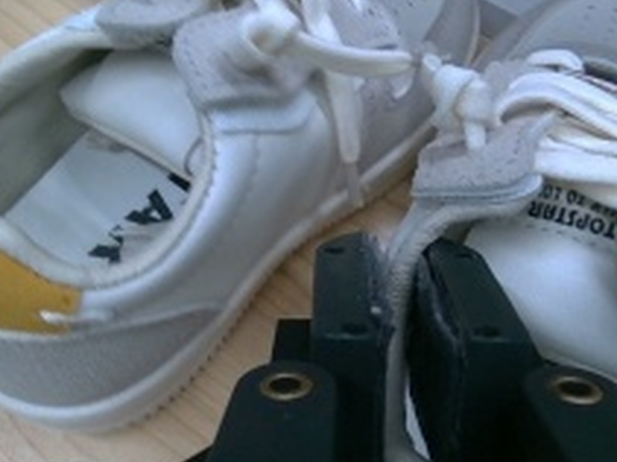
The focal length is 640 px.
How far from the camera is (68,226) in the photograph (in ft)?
0.49

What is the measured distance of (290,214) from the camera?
0.449 feet

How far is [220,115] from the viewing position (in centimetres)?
11.5

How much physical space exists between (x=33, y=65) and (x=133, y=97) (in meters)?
0.02

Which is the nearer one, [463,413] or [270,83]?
[463,413]

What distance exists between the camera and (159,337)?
0.403 ft

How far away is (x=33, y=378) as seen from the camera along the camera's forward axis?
12.0 cm

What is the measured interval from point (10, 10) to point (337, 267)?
0.565 feet

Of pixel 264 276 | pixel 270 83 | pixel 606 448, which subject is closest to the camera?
pixel 606 448

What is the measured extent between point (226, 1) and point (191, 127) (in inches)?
1.01

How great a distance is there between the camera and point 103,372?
0.402 feet

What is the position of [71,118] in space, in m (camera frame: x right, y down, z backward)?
(-0.054, -0.025, -0.149)

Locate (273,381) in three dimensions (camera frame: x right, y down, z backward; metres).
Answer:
(-0.004, 0.018, -0.073)

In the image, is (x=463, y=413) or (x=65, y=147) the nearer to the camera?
(x=463, y=413)

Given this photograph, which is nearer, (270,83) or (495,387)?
(495,387)

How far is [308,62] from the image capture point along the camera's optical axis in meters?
0.13

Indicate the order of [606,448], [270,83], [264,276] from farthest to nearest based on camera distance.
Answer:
1. [264,276]
2. [270,83]
3. [606,448]

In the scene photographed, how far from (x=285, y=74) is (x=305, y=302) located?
0.06m

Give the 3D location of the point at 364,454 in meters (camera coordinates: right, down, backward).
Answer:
(0.007, 0.029, -0.080)

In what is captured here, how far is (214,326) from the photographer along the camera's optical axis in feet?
0.45

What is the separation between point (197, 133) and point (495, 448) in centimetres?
8.1

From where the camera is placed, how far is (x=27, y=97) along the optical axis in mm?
138

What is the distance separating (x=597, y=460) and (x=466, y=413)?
19mm
